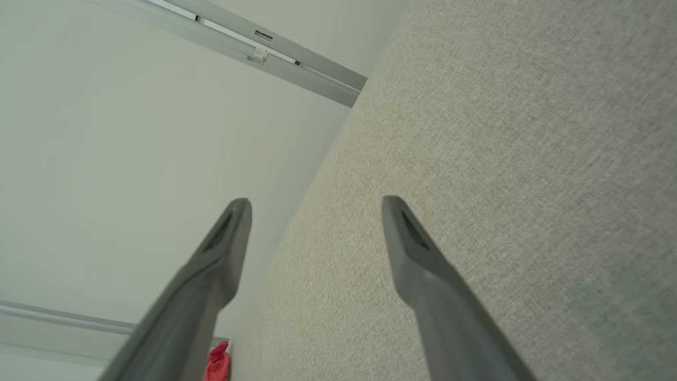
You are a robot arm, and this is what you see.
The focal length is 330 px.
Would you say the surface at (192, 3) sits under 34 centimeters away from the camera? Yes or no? No.
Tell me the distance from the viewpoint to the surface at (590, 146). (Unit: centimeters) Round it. 16
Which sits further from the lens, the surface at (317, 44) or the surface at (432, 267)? surface at (317, 44)
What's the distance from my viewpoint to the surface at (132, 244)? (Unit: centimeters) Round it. 86
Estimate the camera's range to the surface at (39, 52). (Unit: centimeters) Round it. 56
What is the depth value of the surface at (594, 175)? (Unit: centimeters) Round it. 15
